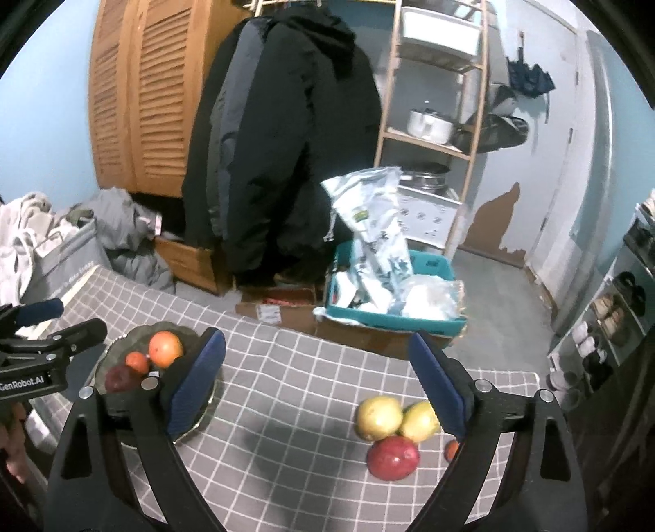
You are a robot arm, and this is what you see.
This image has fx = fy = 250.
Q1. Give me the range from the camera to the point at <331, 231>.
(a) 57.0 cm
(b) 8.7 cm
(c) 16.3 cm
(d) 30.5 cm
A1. a

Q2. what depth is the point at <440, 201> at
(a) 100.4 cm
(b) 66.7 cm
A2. b

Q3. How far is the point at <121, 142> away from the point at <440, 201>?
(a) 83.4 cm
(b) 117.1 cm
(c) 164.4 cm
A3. b

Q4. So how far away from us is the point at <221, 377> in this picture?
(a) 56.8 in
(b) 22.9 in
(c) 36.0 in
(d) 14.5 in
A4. d

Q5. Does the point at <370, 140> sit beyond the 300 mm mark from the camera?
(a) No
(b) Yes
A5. b

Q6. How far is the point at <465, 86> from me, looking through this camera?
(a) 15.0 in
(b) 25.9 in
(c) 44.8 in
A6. b

